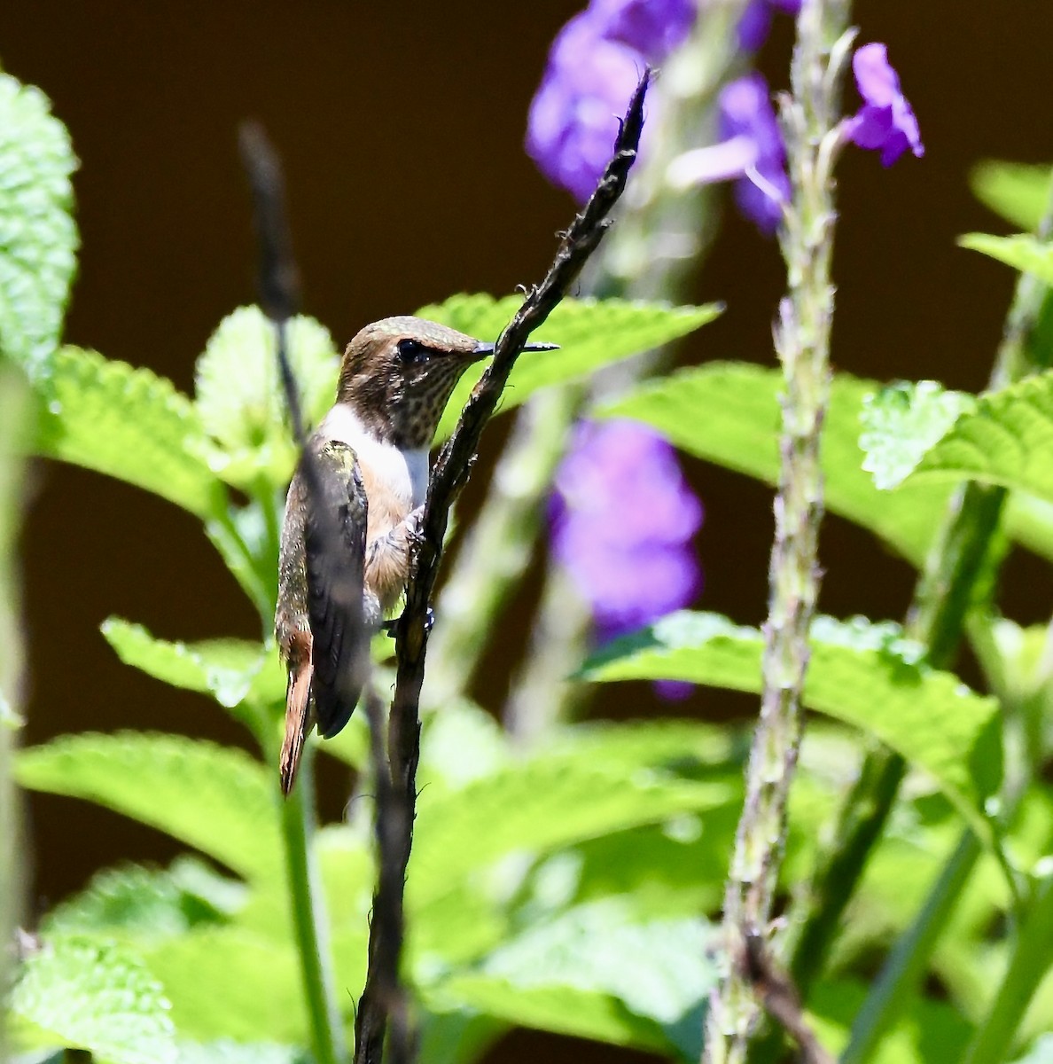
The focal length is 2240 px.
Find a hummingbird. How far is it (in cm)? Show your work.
Position in the image: (360, 516)
Endpoints: (283, 788), (419, 320)
Apparent span = sqrt((419 - 283)^2 + (788 - 320)^2) = 487 px
True span ≈ 6.3 cm
Distance = focal length * true span / apparent span = 2240 * 6.3 / 487 = 29.0 cm
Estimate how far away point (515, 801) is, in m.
0.311
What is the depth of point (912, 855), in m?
0.337
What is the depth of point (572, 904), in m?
0.375
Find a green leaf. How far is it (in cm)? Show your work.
Position in the image: (837, 691)
Endpoints: (617, 639), (1000, 741)
Apparent span = sqrt((1000 - 617)^2 + (741 - 639)^2) = 396 px
True span ≈ 4.9 cm
Distance = focal length * true span / apparent span = 2240 * 4.9 / 396 = 27.7 cm
